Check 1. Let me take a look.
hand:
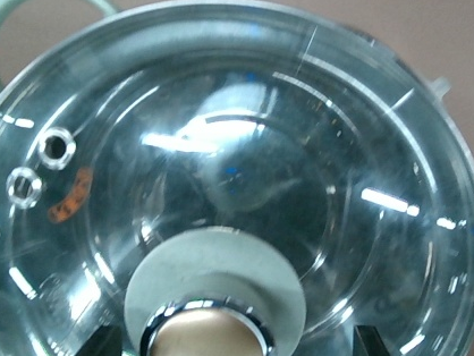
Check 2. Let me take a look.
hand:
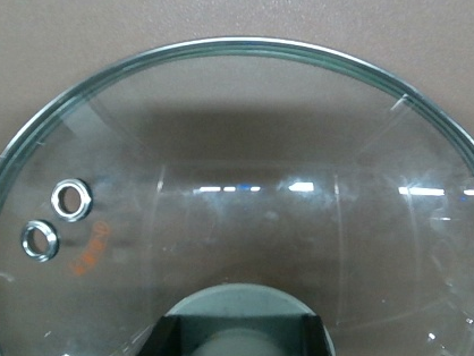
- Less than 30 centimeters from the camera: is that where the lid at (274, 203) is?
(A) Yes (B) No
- A
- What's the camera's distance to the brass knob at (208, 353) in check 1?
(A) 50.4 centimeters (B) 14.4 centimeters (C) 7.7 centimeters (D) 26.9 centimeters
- B
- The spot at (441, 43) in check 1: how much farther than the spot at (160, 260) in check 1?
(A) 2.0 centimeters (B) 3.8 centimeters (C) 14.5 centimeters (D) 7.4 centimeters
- C
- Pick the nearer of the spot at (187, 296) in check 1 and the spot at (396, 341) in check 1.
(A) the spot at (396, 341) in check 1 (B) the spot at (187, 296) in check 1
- B
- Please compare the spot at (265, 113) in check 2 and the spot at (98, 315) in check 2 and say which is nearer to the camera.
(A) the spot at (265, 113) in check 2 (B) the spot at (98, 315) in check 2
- A
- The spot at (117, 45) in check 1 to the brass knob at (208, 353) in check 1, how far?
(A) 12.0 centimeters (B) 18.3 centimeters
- A
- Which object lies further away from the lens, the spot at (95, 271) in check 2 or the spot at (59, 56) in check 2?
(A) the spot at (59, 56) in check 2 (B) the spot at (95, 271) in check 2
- B
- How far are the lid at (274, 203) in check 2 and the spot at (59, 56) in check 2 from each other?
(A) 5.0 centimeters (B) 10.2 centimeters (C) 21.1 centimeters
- B
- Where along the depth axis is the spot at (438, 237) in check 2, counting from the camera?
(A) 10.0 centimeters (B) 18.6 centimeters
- B
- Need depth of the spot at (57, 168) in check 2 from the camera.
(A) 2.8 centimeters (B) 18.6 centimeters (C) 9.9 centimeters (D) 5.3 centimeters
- B
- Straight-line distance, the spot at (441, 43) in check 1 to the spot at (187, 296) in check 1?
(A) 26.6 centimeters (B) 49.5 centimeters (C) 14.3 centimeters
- A
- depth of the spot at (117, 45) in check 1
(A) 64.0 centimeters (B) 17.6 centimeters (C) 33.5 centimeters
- B
